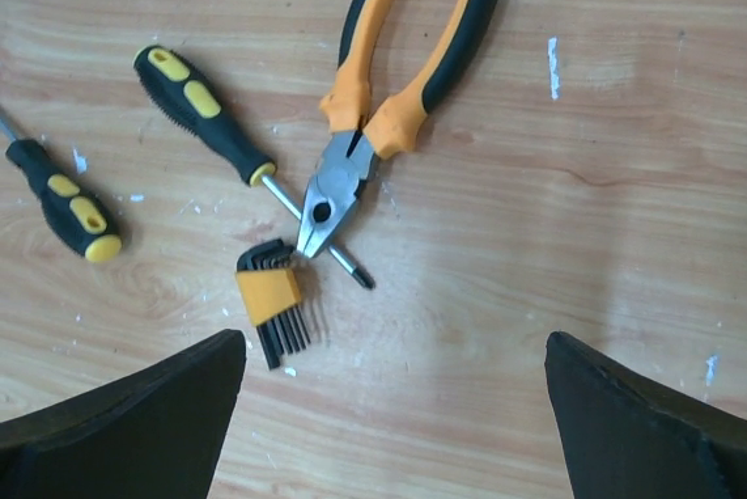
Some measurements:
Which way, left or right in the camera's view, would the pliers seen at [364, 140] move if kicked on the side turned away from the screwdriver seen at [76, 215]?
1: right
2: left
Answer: 2
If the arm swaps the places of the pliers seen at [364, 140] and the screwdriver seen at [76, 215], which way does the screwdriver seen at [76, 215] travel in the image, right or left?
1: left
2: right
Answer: 2
